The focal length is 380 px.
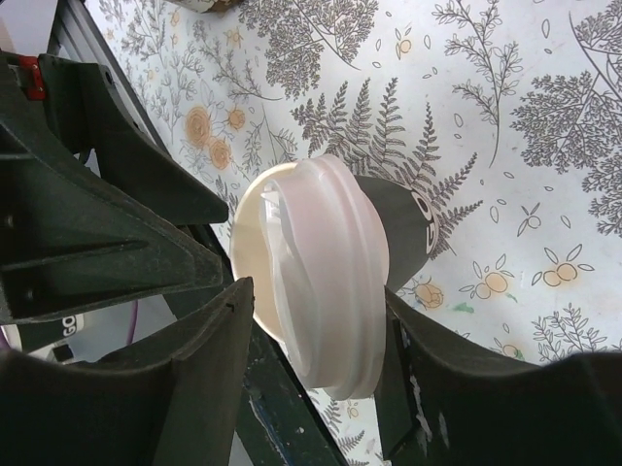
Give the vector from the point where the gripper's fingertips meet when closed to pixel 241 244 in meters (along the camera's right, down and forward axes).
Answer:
(-0.035, -0.016, 0.048)

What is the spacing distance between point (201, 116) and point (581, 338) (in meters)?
0.345

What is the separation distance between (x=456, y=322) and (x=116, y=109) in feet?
0.814

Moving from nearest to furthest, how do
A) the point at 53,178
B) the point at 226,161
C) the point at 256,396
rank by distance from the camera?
the point at 53,178, the point at 226,161, the point at 256,396

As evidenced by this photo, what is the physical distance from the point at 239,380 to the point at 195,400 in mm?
45

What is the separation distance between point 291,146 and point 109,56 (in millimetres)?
308

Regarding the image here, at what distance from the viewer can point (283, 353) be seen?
35.5 centimetres

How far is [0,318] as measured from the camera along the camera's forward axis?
13.9cm

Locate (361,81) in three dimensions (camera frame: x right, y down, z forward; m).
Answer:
(0.034, -0.107, 0.260)

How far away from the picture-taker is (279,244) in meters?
0.128

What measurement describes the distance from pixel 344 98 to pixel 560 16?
130 mm

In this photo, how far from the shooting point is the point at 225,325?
0.101m

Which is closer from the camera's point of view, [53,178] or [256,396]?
[53,178]

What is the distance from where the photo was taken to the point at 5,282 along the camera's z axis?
13.5 centimetres

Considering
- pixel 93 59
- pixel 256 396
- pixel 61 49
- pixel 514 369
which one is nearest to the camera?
pixel 514 369

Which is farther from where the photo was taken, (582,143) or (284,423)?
(284,423)

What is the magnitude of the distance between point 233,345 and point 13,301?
0.302ft

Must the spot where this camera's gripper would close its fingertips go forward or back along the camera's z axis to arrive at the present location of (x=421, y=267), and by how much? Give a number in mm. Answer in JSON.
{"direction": "forward", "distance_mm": 101}

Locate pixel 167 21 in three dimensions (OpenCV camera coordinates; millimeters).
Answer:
(-143, -214, 376)

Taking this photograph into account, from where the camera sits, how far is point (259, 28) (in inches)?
12.05

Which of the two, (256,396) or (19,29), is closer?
(256,396)

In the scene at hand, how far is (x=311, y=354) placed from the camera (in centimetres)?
11.4

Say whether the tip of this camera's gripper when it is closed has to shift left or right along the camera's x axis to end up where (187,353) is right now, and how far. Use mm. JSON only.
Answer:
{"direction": "left", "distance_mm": 23}

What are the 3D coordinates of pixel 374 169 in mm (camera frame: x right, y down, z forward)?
(44, -47, 265)

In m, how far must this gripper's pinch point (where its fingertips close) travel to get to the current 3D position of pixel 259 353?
0.251

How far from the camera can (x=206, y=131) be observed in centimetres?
36.6

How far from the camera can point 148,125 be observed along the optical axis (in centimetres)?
42.5
